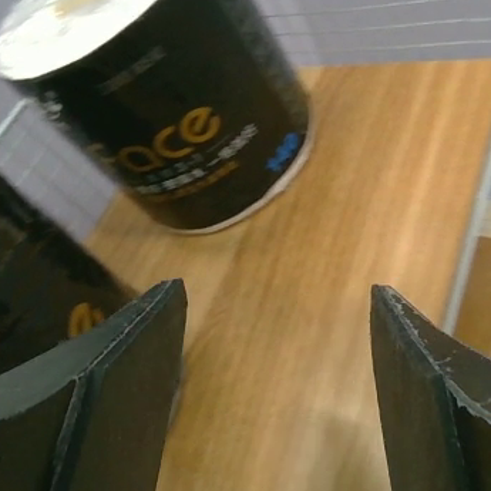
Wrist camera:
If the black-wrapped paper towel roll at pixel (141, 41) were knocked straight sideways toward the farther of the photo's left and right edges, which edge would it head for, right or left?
right
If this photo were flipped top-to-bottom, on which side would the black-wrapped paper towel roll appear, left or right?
left
